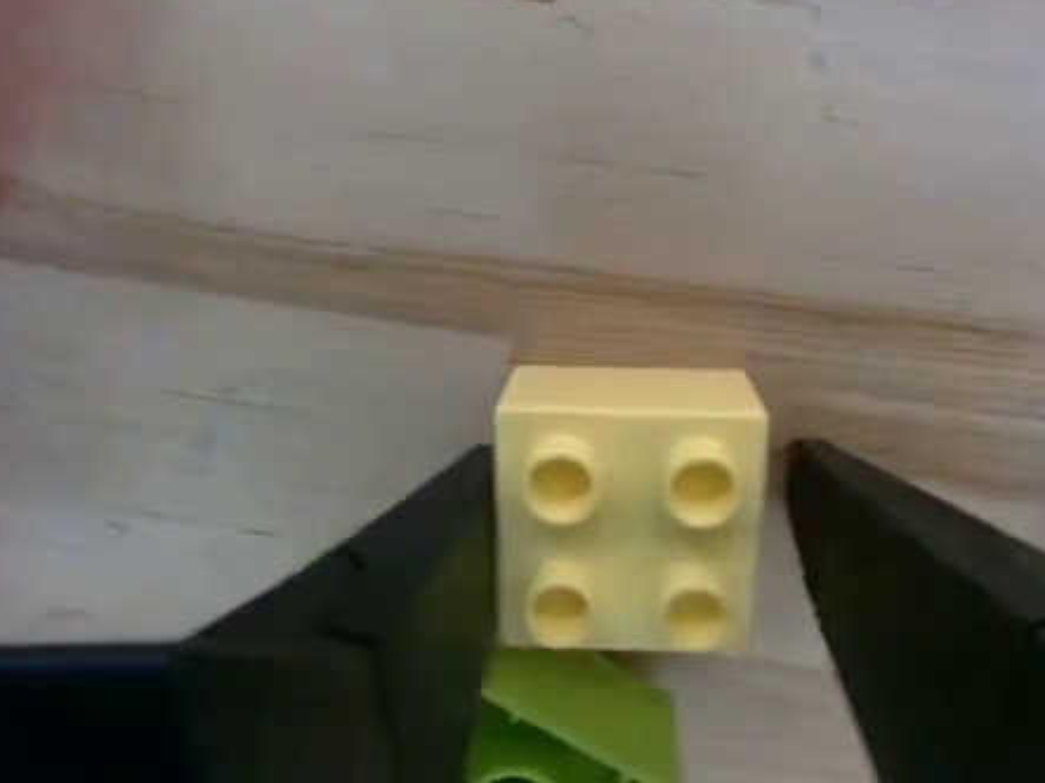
Looking at the picture, what's the actual width of the pale yellow block located at (628,444) in cm? Format: JSON
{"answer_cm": 3.1}
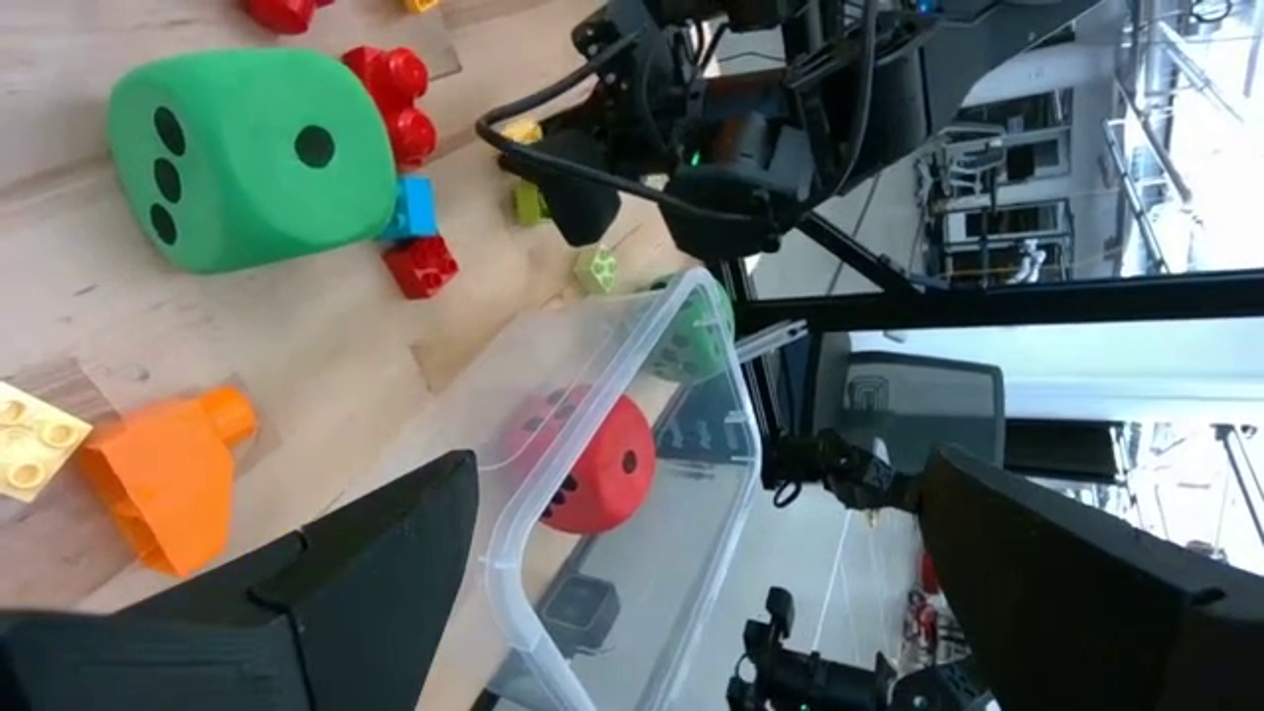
Looking at the picture, what's the actual width of the red block located at (423,267) in cm? Format: JSON
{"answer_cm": 3.5}
